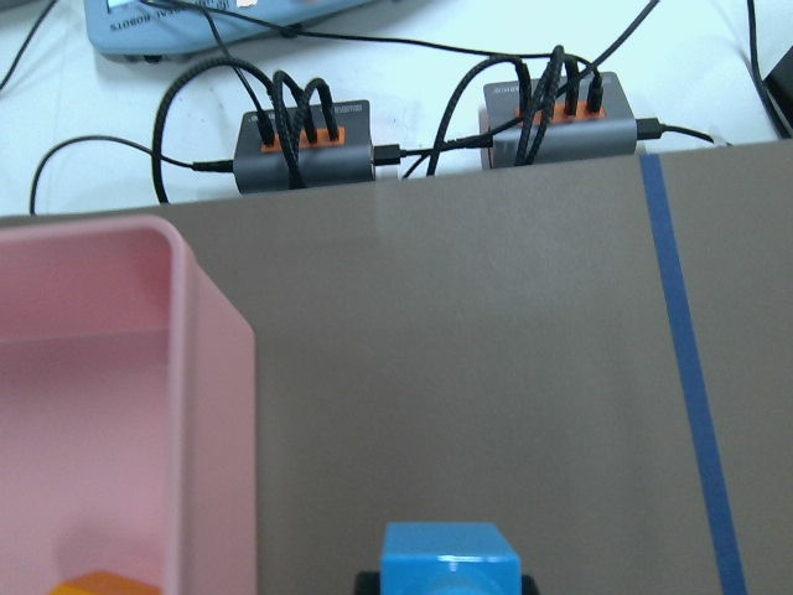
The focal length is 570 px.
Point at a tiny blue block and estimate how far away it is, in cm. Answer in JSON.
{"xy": [450, 560], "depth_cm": 13.3}
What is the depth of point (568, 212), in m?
0.286
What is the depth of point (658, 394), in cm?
25.8
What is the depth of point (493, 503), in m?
0.250
